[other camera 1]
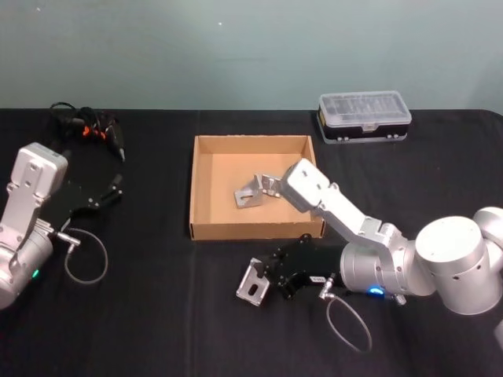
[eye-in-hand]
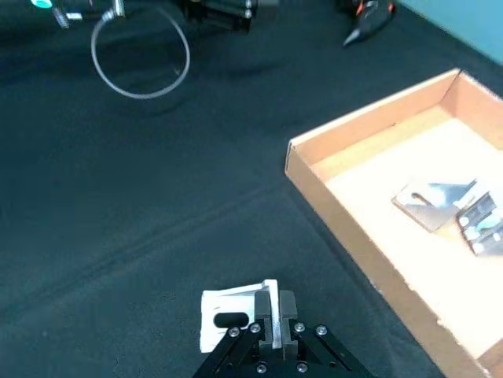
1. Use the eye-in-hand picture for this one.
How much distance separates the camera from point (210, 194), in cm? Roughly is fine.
26
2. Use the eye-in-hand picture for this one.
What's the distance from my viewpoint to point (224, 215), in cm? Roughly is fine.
25
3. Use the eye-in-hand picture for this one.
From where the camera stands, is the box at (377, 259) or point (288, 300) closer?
point (288, 300)
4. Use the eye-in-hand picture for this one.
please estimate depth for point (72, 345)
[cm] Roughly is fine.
19
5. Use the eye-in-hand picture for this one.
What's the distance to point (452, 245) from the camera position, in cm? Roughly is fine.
24
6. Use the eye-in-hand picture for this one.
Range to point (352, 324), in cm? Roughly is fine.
21
